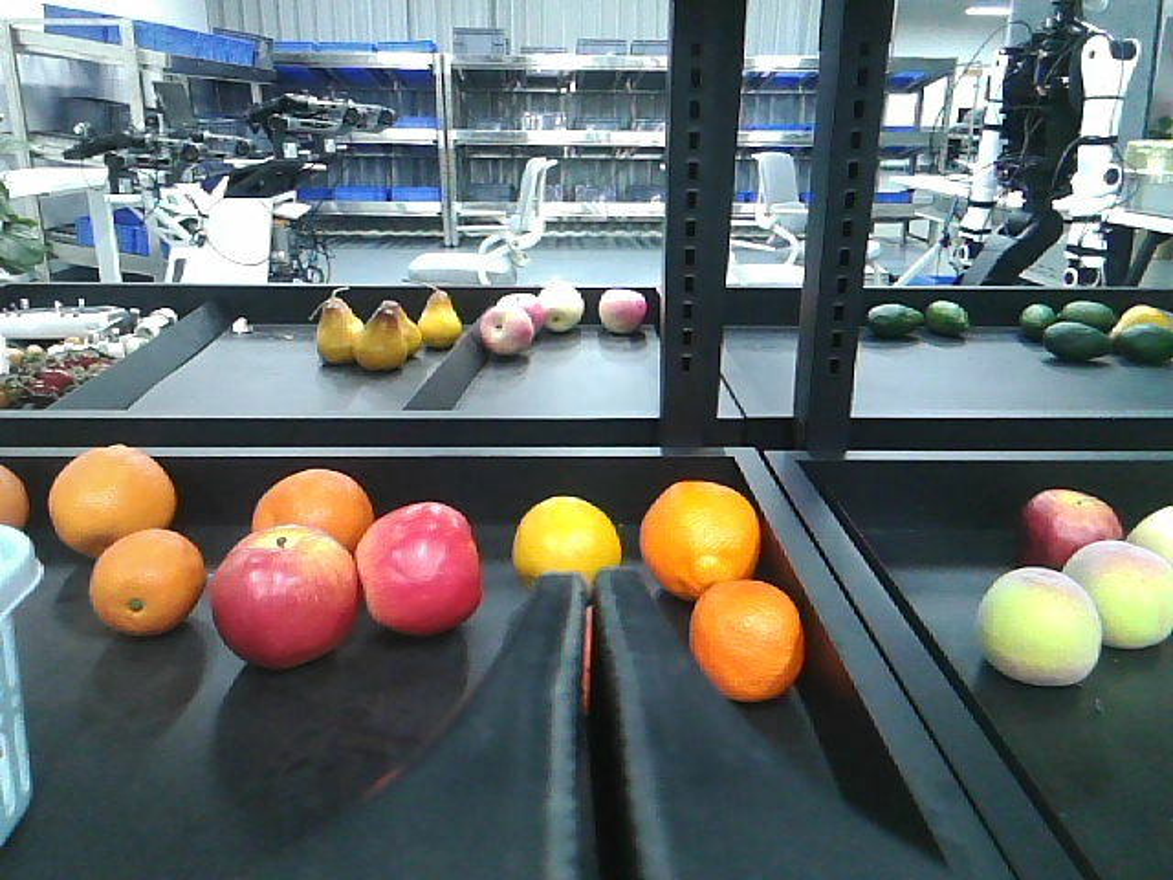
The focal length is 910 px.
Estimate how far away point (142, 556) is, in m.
0.637
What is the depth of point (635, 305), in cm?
149.5
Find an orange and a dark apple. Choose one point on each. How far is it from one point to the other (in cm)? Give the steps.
Orange: at (746, 642), depth: about 55.7 cm
Dark apple: at (283, 591), depth: about 58.3 cm
Difference in the image plane: about 29.3 cm
Depth difference = 58.3 - 55.7 = 2.6 cm
Straight-line distance = sqrt(difference in the image plane^2 + depth difference^2) = sqrt(29.3^2 + 2.6^2) = 29.4 cm
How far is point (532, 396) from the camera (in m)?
1.204
